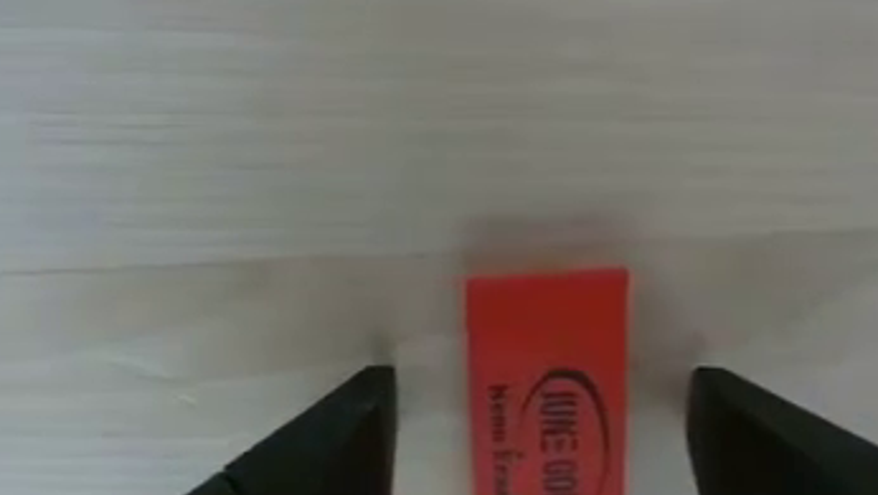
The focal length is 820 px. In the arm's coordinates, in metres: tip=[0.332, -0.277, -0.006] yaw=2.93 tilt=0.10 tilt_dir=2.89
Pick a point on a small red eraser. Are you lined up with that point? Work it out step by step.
Small red eraser: at (544, 318)
Spot straight below the gripper: (530, 409)
Offset right in the picture ≈ 0.001 m
Offset up in the picture ≈ 0.016 m
Picture right, in the arm's axes = (cos(yaw), sin(yaw)) = (cos(2.93), sin(2.93)) = (-0.978, 0.210)
Picture up, in the arm's axes = (-sin(yaw), cos(yaw)) = (-0.210, -0.978)
Move = offset right × picture right + offset up × picture up = 0.001 × (-0.978, 0.210) + 0.016 × (-0.210, -0.978) = (-0.004, -0.015) m
New position = tip + move = (0.332, -0.277) + (-0.004, -0.015) = (0.328, -0.292) m
Distance to move = √((-0.004)² + (-0.015)²) = 0.016 m
Lined up (within 0.02 m)? 0.016 < 0.02, so yes
